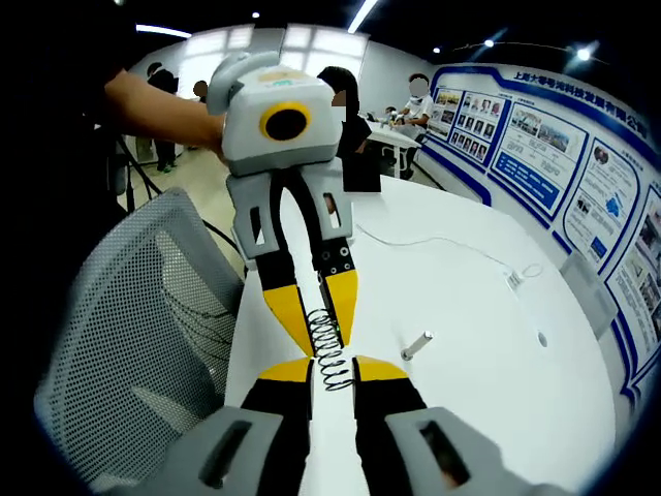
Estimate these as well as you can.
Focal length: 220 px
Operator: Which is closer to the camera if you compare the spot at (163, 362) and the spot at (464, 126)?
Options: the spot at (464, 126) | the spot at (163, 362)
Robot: the spot at (163, 362)
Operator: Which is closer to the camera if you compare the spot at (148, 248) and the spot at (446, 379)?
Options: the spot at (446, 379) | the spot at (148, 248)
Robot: the spot at (148, 248)
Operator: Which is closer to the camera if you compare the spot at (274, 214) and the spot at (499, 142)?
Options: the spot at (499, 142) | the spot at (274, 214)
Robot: the spot at (274, 214)
